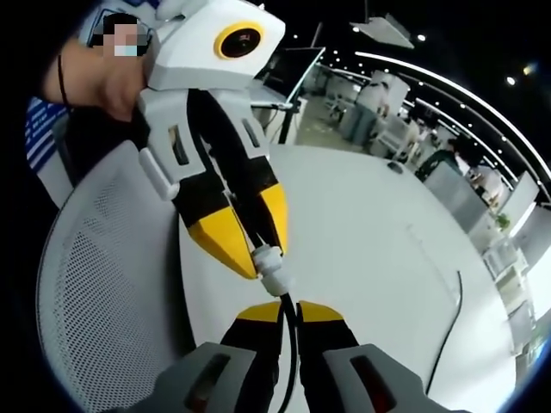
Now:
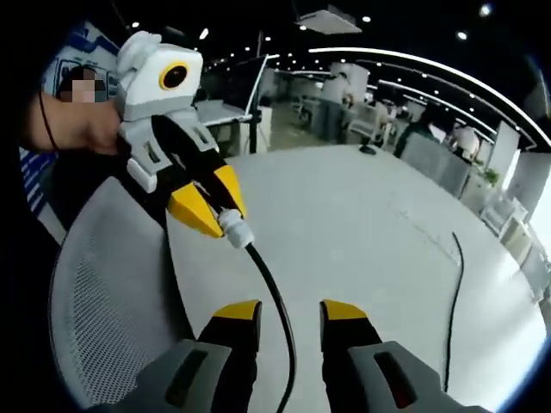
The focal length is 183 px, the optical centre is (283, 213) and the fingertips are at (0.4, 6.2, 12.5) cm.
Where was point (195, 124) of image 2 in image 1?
[247, 115]
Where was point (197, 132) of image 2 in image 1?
[247, 128]
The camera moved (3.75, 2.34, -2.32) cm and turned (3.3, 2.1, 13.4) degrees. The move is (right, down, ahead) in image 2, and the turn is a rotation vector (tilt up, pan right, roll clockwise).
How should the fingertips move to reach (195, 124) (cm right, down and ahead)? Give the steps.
Match in image 1: (247, 115)
Lens distortion: too large to triangulate
Depth by eye ~ 14.7 cm
Right of the camera ~ -8.5 cm
Down from the camera ~ -8.7 cm
Offset = (right, down, depth) - fingertips = (-8.5, -8.7, 14.7) - (0.4, 6.2, 12.5) = (-8.9, -14.9, 2.2) cm
Would closing now pinch that exact spot? no
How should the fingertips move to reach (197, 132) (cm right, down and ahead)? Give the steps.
Match in image 1: (247, 128)
Lens distortion: too large to triangulate
Depth by eye ~ 14.4 cm
Right of the camera ~ -8.0 cm
Down from the camera ~ -7.5 cm
Offset = (right, down, depth) - fingertips = (-8.0, -7.5, 14.4) - (0.4, 6.2, 12.5) = (-8.4, -13.7, 1.9) cm
Would closing now pinch that exact spot? no
